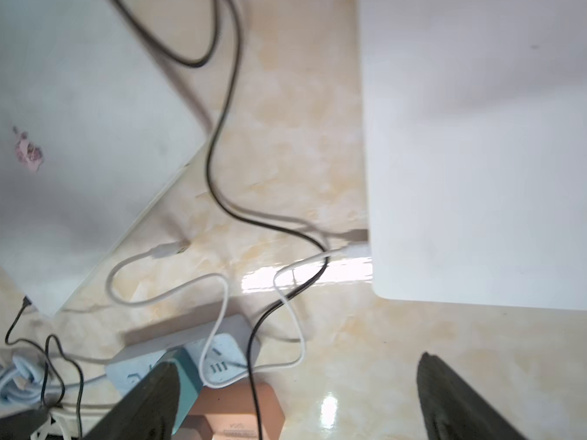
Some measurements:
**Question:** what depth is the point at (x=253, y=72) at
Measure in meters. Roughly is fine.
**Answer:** It's about 0.20 m away.

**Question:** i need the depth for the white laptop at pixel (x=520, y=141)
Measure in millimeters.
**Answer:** Roughly 160 mm.

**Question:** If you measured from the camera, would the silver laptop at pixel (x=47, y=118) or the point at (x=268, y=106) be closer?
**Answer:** The point at (x=268, y=106) is nearer.

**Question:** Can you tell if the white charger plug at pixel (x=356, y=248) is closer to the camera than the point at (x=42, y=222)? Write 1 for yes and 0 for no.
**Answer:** 1

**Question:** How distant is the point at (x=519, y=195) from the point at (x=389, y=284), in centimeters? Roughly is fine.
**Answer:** Around 9 cm, point to point.

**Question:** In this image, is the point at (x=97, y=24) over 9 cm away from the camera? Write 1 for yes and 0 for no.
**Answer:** 1

